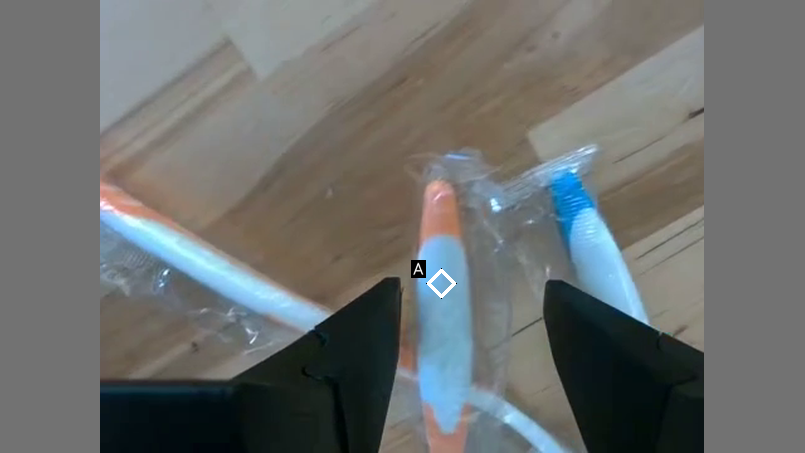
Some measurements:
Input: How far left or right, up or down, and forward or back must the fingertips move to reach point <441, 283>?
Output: Left: 8 millimetres, then up: 5 millimetres, then back: 1 millimetre.
